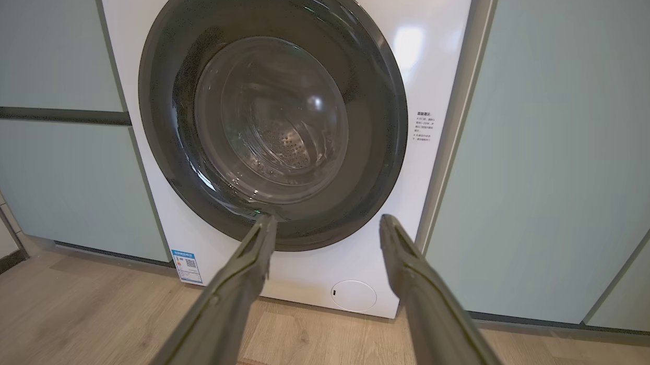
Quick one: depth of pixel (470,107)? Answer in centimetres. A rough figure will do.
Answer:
Pixel (470,107) sits about 43 cm away.
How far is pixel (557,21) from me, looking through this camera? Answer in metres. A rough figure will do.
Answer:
The depth is 0.36 m.
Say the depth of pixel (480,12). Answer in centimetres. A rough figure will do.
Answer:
Around 37 cm.
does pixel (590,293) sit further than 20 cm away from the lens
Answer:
yes
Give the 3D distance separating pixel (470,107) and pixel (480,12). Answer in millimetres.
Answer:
About 141 mm.
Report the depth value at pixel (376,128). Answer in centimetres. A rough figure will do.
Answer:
Approximately 43 cm.
